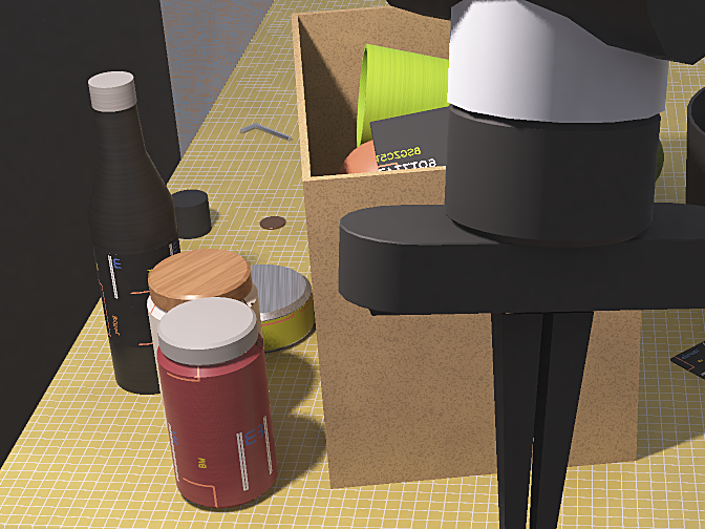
Question: Could you check if the point at (324, 145) is closer to the camera than 47 centimetres? (yes/no)
Answer: No

Question: Need to know the nearer one: the point at (539, 325) or the point at (87, 51).
Answer: point at (539, 325)

Question: Say which is nearer to the lens: the point at (449, 371) or the coin seen at (273, 223).
Answer: point at (449, 371)

Question: How far away does the cylinder seen at (192, 213) sit from the point where this was shot? In centimeters, please. Number only.
Answer: 126

